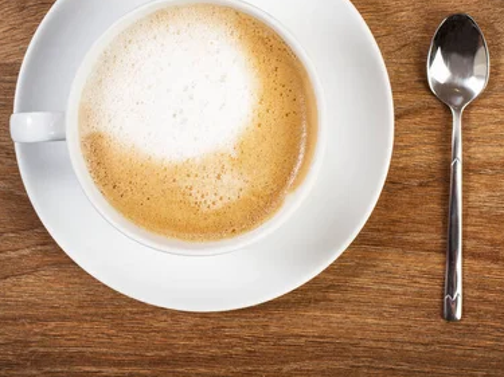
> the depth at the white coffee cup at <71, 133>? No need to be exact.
roughly 0.49 m
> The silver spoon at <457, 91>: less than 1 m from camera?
yes
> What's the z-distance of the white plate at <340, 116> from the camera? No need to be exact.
roughly 0.52 m
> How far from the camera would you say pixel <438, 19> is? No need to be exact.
roughly 0.54 m
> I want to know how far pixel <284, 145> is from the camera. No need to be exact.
roughly 0.51 m
